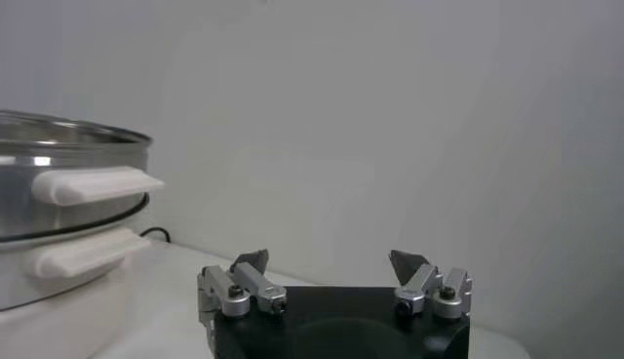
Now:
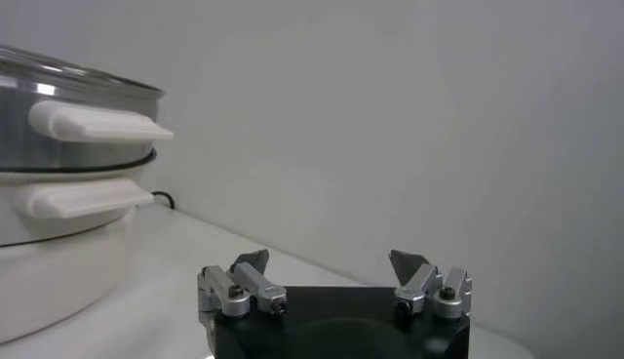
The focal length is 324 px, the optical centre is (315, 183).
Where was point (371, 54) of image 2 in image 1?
[344, 79]
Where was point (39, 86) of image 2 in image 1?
[36, 159]
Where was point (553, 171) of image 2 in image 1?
[523, 174]
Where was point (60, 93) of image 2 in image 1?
[56, 162]
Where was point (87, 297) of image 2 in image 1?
[94, 343]
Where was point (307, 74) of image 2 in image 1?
[286, 102]
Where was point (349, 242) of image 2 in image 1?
[341, 258]
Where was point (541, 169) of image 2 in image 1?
[512, 173]
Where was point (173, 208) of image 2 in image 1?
[168, 241]
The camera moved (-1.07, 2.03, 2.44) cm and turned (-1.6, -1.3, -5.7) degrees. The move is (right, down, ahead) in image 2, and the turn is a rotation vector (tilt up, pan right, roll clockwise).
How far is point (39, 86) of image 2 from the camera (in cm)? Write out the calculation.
Same point in image 1: (36, 159)
Lens distortion: small
Corrected for the turn = (36, 159) rotated by (1.6, 1.3, 5.7) degrees = (52, 124)
Disparity in y = 124 - 86 = 38 px
Pixels from centre = 124 - 183 = -59 px
Depth = (focal length * move down - pixels from centre * move ahead) / disparity = (324 * 2.03 - (-59) * 2.44) / 38 = (657.72 - (-143.96)) / 38 = 801.68 / 38 = 21.1 cm
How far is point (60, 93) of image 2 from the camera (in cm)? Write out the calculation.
Same point in image 1: (56, 162)
Lens distortion: small
Corrected for the turn = (56, 162) rotated by (1.6, 1.3, 5.7) degrees = (71, 128)
Disparity in y = 128 - 93 = 35 px
Pixels from centre = 128 - 183 = -55 px
Depth = (focal length * move down - pixels from centre * move ahead) / disparity = (324 * 2.03 - (-55) * 2.44) / 35 = (657.72 - (-134.2)) / 35 = 791.92 / 35 = 22.6 cm
